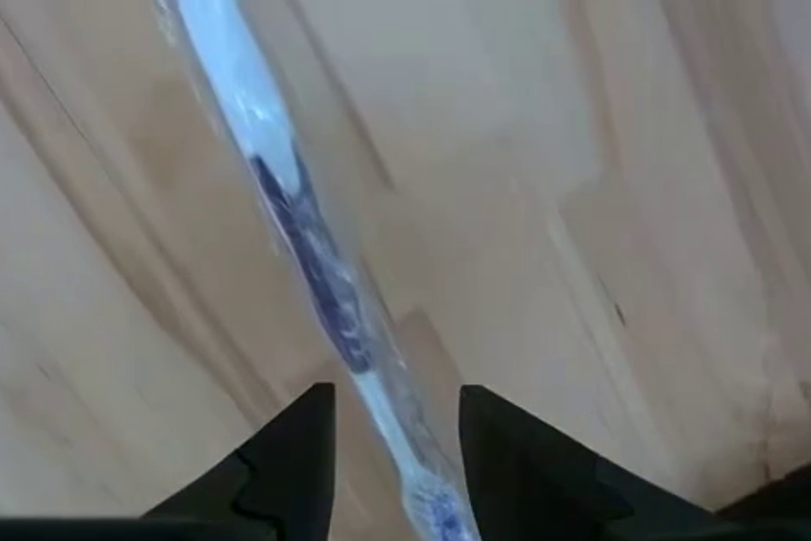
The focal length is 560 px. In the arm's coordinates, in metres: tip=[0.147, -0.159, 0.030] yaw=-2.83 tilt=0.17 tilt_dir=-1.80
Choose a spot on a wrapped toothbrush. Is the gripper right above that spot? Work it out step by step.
Wrapped toothbrush: at (335, 299)
Where the gripper would land: (370, 343)
Error right in the image ≈ -0.010 m
Error up in the image ≈ 0.013 m
Image right, in the arm's axes = (cos(yaw), sin(yaw)) = (cos(-2.83), sin(-2.83)) = (-0.952, -0.307)
Image up, in the arm's axes = (-sin(yaw), cos(yaw)) = (0.307, -0.952)
Move = error right * image right + error up * image up = -0.010 * (-0.952, -0.307) + 0.013 * (0.307, -0.952) = (0.014, -0.009) m
New position = tip + move = (0.147, -0.159) + (0.014, -0.009) = (0.161, -0.168) m
Distance to move = sqrt(0.014^2 + (-0.009)^2) = 0.017 m
Lined up (within 0.02 m)? 0.017 < 0.02, so yes
